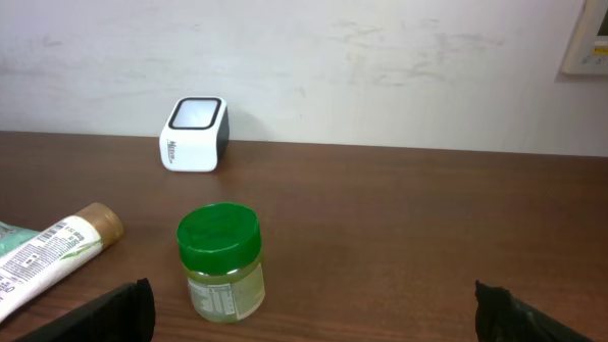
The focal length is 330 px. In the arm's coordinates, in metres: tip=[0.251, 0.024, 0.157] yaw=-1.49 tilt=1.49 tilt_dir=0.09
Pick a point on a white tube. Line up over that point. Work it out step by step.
White tube: at (21, 274)
Where the gripper would land: below the picture
Offset right in the picture ≈ -0.254 m
Offset up in the picture ≈ 0.145 m
Picture right, in the arm's axes = (cos(yaw), sin(yaw)) = (cos(-1.49), sin(-1.49)) = (0.081, -0.997)
Picture up, in the arm's axes = (-sin(yaw), cos(yaw)) = (0.997, 0.081)
Move = offset right · picture right + offset up · picture up = -0.254 · (0.081, -0.997) + 0.145 · (0.997, 0.081) = (0.124, 0.265) m
Target = tip + move = (0.251, 0.024) + (0.124, 0.265) = (0.375, 0.289) m
Distance to move = √(0.124² + 0.265²) = 0.293 m
Lined up before the move (within 0.02 m)? 0.293 ≥ 0.02, so no
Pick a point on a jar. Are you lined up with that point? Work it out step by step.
Jar: at (219, 236)
Where the gripper would land: below the picture
Offset right in the picture ≈ -0.069 m
Offset up in the picture ≈ 0.138 m
Picture right, in the arm's axes = (cos(yaw), sin(yaw)) = (cos(-1.49), sin(-1.49)) = (0.081, -0.997)
Picture up, in the arm's axes = (-sin(yaw), cos(yaw)) = (0.997, 0.081)
Move = offset right · picture right + offset up · picture up = -0.069 · (0.081, -0.997) + 0.138 · (0.997, 0.081) = (0.132, 0.080) m
Target = tip + move = (0.251, 0.024) + (0.132, 0.080) = (0.383, 0.104) m
Distance to move = √(0.132² + 0.080²) = 0.154 m
Lined up (within 0.02 m)? 0.154 ≥ 0.02, so no
